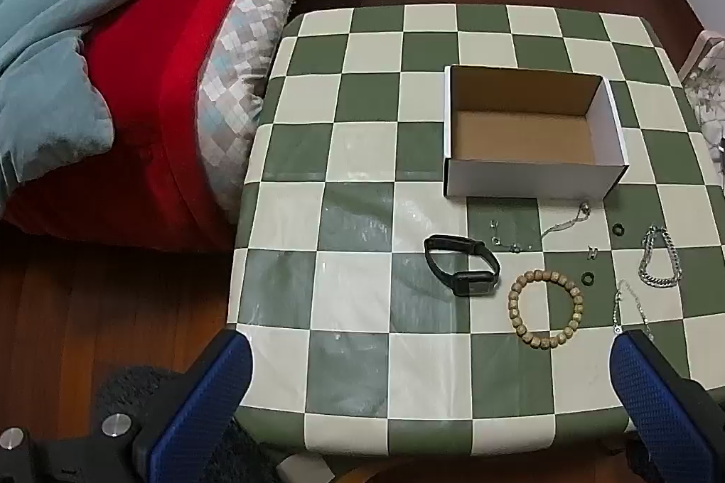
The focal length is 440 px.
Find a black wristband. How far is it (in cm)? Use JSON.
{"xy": [462, 282], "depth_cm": 39.5}
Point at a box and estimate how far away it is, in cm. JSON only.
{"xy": [522, 131], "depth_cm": 49.1}
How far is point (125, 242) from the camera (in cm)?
65.7
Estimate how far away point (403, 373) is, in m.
0.373
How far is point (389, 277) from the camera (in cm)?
41.5
